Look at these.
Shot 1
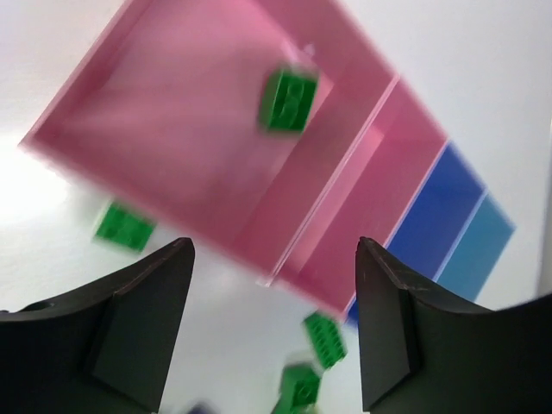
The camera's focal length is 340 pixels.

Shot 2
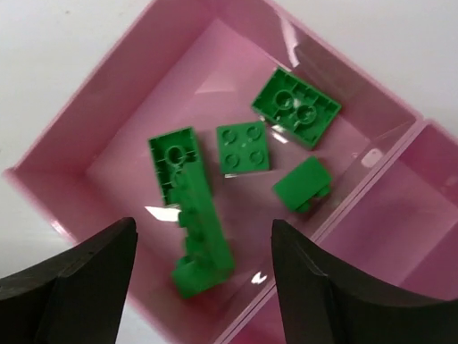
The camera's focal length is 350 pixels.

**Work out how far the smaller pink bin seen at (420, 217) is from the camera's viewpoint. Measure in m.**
0.228 m

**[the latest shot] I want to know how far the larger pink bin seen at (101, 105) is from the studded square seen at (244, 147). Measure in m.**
0.093 m

